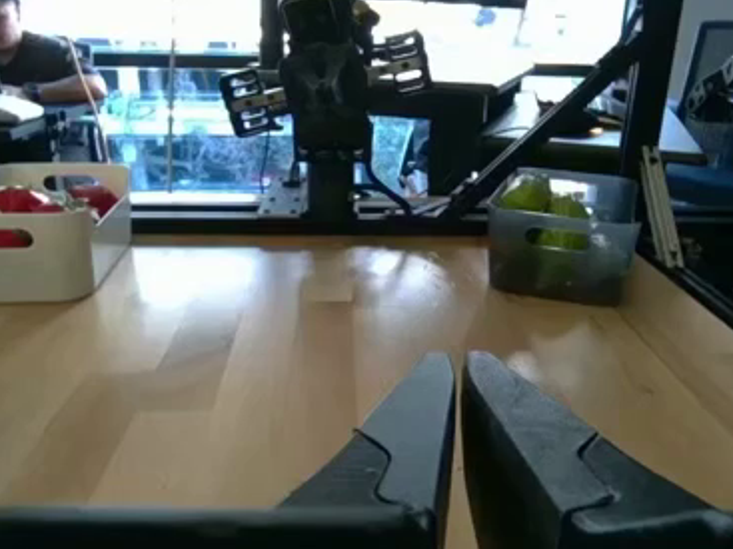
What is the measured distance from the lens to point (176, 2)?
10.802ft

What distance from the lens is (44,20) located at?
3.310 meters

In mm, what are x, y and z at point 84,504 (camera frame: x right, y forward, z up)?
(-146, 346, -120)

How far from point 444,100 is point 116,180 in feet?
1.839

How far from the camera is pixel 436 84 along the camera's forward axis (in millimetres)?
1049

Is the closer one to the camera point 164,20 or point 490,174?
point 490,174

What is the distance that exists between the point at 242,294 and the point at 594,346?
0.316m

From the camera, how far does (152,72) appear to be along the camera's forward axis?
340.6 centimetres

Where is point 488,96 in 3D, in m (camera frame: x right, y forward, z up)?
(0.210, 1.097, 0.306)

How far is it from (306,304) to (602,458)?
1.744 feet

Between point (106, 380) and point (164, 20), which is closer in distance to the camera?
point (106, 380)

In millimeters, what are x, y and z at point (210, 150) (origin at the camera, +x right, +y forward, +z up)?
(-825, 3482, 662)

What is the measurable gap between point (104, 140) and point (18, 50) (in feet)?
1.866

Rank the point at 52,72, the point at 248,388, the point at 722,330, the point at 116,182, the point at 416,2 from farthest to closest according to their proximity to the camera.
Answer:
the point at 52,72 > the point at 416,2 > the point at 116,182 > the point at 722,330 > the point at 248,388

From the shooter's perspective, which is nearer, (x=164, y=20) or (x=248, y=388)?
(x=248, y=388)

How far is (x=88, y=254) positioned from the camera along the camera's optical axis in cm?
58.6

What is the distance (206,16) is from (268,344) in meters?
3.247

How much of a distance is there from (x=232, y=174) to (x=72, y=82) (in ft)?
3.346

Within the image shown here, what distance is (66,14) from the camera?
3.309 metres

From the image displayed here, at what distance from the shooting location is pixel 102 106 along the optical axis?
2.958 meters

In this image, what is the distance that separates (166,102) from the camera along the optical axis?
3411 millimetres

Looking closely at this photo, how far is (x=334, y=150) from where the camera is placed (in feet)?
2.408

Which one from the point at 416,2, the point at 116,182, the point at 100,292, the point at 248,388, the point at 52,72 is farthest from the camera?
the point at 52,72
